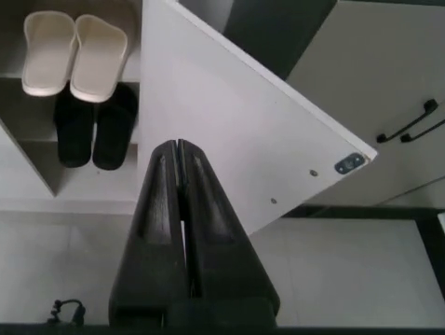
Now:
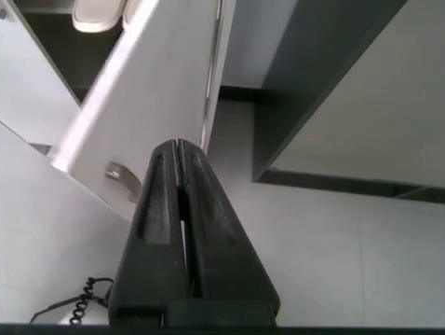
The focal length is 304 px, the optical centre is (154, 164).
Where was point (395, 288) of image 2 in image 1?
[320, 298]
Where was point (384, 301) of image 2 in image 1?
[313, 312]
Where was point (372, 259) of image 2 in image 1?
[299, 275]
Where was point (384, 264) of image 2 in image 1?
[309, 278]
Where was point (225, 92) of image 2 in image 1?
hidden
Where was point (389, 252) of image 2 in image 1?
[311, 266]
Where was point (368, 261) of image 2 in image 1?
[296, 277]
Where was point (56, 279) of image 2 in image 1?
out of view
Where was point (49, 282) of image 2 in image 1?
out of view
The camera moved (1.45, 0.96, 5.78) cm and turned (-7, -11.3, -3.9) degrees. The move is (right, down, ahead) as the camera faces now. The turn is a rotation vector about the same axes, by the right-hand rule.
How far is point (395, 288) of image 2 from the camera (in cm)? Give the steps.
Match in image 1: (320, 298)
Lens distortion: small
Corrected for the turn = (320, 298) rotated by (7, 11.3, 3.9) degrees = (387, 284)
Shift in x = 387 - 395 = -8 px, too small to triangulate
Estimated depth ≈ 91.4 cm
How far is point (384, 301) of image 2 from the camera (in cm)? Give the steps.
Match in image 1: (313, 312)
Lens distortion: small
Corrected for the turn = (313, 312) rotated by (7, 11.3, 3.9) degrees = (376, 297)
Shift in x = 376 - 384 = -8 px, too small to triangulate
Estimated depth ≈ 91.5 cm
